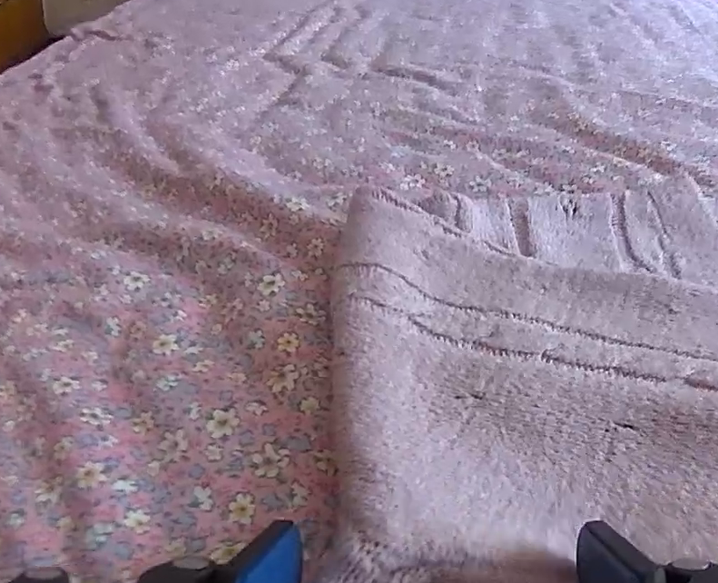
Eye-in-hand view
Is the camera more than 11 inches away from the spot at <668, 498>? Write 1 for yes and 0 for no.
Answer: 0
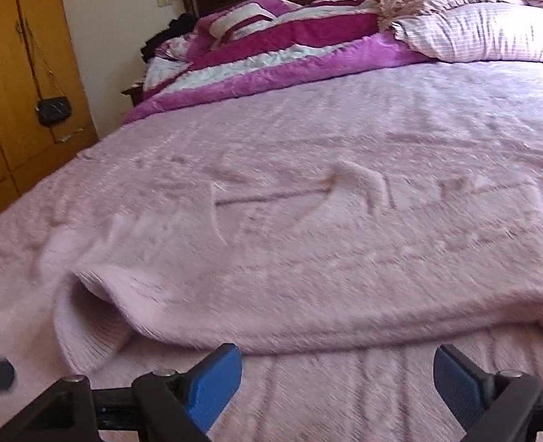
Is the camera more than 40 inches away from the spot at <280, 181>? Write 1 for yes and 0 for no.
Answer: 0
